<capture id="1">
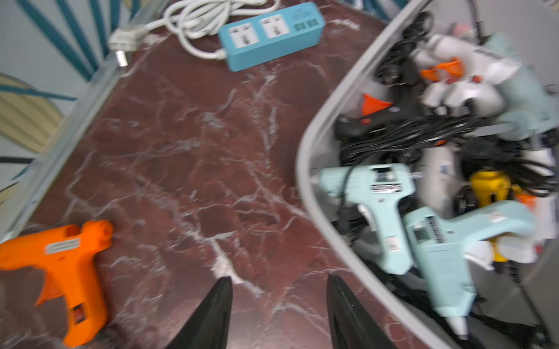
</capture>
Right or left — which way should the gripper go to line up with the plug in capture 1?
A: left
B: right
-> A
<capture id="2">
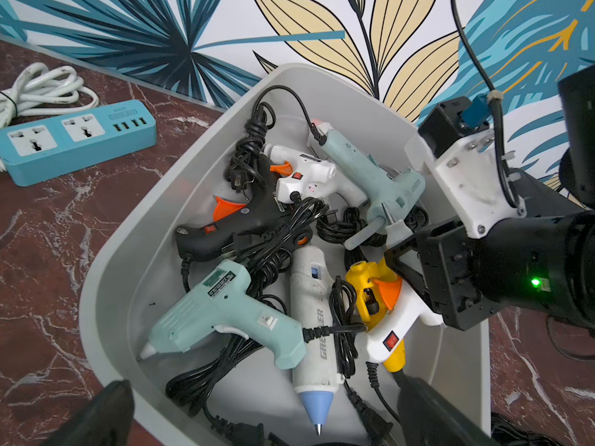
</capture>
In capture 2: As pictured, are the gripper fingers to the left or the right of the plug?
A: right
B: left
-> A
